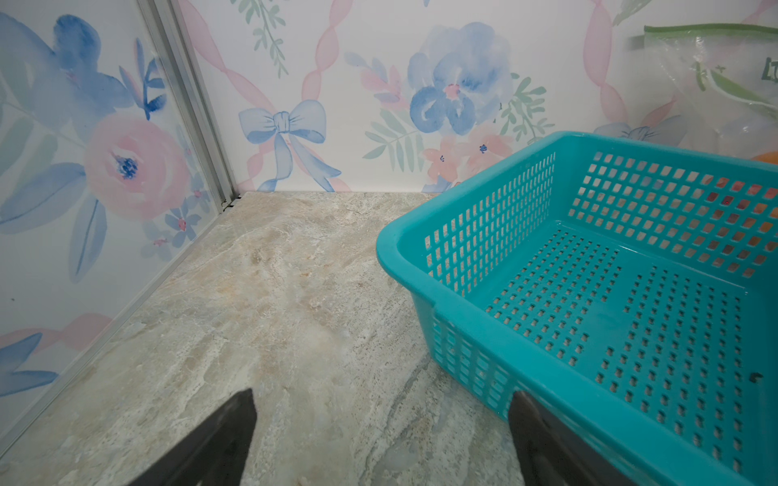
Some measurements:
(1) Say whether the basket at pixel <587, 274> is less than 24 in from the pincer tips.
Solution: Yep.
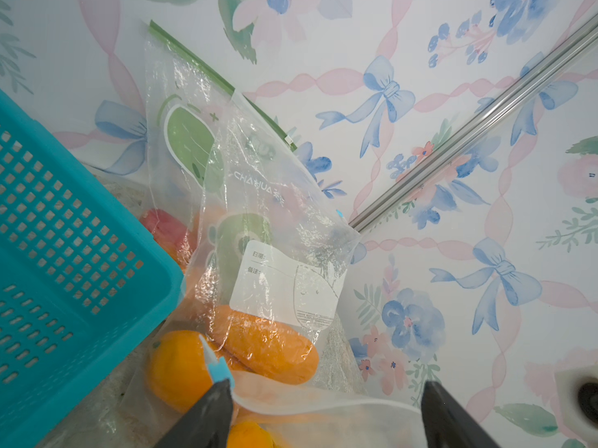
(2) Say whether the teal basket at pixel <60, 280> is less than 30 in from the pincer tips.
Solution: Yep.
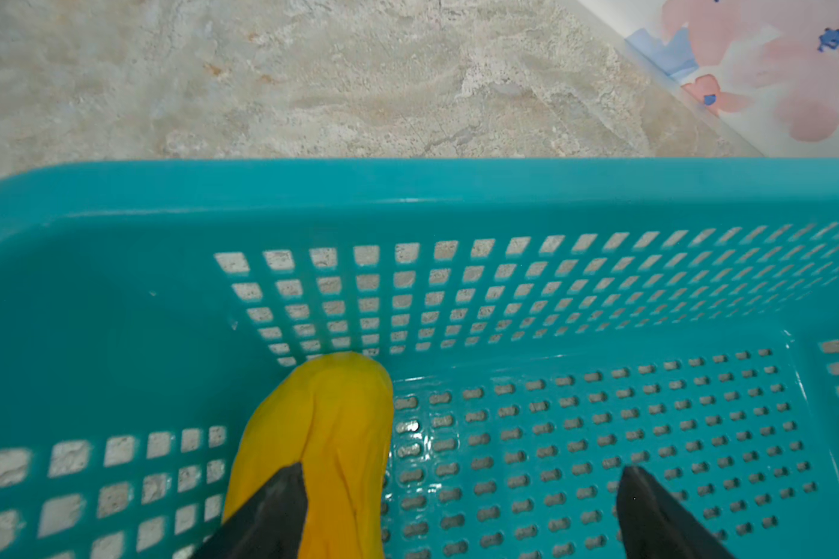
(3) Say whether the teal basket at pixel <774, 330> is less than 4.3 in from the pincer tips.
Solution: Nope.
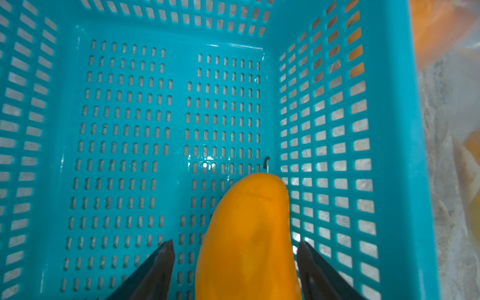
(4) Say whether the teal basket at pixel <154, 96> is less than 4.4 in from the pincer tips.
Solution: Nope.
